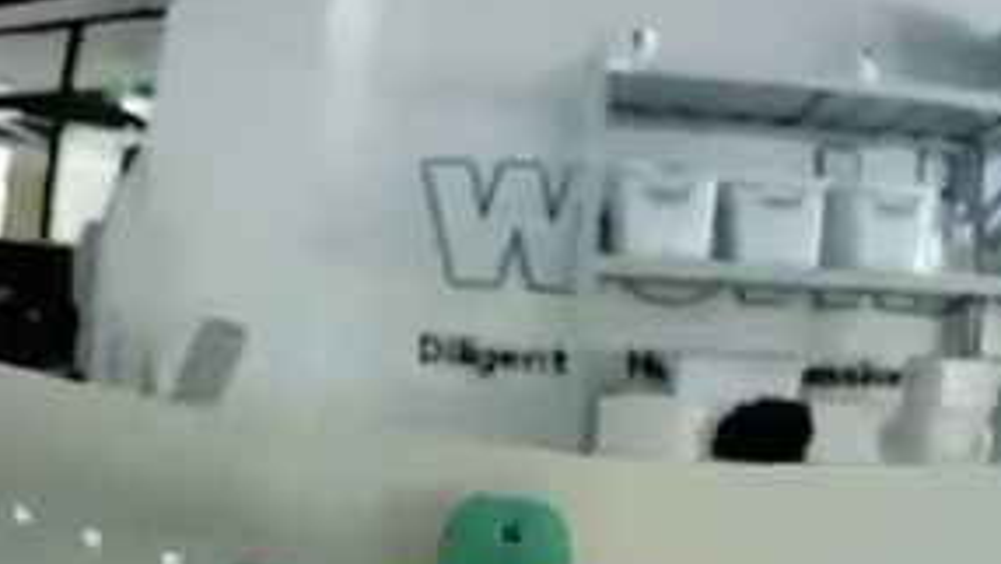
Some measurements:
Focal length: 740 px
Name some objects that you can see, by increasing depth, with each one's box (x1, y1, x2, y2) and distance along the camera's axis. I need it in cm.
white storage bin: [826, 147, 945, 273]; 191.9 cm
white storage bin: [612, 165, 718, 259]; 198.1 cm
white storage bin: [721, 179, 826, 270]; 198.4 cm
white storage bin: [595, 392, 707, 462]; 204.7 cm
white storage bin: [668, 350, 808, 413]; 217.9 cm

